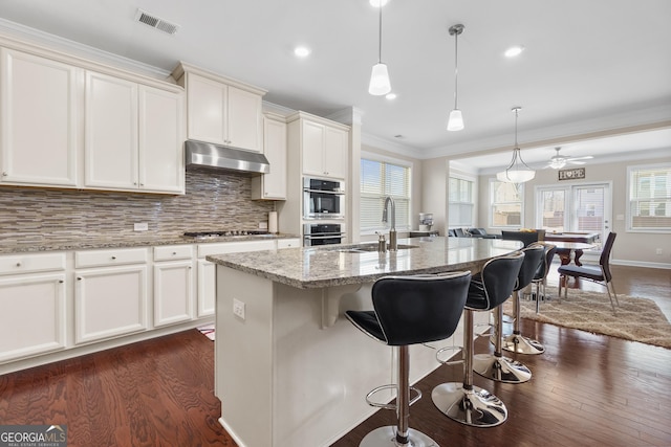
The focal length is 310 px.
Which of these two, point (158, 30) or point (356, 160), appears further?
point (356, 160)

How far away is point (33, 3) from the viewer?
2270mm

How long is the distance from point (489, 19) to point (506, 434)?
2.92m

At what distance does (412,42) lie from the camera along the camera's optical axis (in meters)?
2.80

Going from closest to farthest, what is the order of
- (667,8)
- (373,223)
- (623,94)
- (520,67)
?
1. (667,8)
2. (520,67)
3. (623,94)
4. (373,223)

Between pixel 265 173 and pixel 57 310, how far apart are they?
229cm

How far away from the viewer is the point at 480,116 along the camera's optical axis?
480cm

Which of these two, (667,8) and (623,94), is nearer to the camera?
(667,8)

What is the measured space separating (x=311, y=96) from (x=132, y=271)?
115 inches

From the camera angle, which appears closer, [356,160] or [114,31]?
[114,31]

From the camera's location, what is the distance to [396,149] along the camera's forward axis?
21.1ft

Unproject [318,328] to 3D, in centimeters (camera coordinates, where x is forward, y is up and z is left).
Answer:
(148, -51, 8)

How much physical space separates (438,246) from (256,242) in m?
2.00

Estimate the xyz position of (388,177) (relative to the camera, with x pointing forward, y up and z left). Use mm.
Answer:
(6359, 959, -1100)

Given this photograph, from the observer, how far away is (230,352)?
163 cm

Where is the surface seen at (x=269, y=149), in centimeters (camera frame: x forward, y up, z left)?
(396, 96, 85)

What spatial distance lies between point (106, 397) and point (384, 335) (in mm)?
1880

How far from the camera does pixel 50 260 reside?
2291 millimetres

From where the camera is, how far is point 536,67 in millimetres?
3258

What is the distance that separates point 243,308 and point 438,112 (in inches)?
170

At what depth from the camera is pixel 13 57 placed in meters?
2.28

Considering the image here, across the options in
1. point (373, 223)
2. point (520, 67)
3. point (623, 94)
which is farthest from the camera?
point (373, 223)

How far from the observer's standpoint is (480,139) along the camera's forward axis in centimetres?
614
